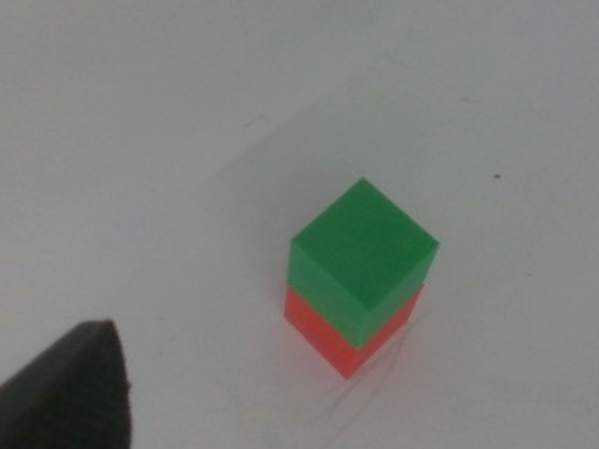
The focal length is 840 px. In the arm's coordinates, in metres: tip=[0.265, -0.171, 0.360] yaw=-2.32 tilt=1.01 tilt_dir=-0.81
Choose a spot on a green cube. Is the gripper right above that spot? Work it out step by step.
Green cube: at (363, 250)
Where the gripper would land: below the picture
Offset right in the picture: about 0.014 m
Offset up in the picture: about 0.144 m
Picture right, in the arm's axes = (cos(yaw), sin(yaw)) = (cos(-2.32), sin(-2.32)) = (-0.681, -0.732)
Picture up, in the arm's axes = (-sin(yaw), cos(yaw)) = (0.732, -0.681)
Move = offset right * picture right + offset up * picture up = 0.014 * (-0.681, -0.732) + 0.144 * (0.732, -0.681) = (0.096, -0.108) m
Goal = tip + move = (0.265, -0.171) + (0.096, -0.108) = (0.361, -0.279) m
Length of the move = sqrt(0.096^2 + (-0.108)^2) = 0.144 m
Lined up (within 0.02 m)? 0.144 >= 0.02, so no
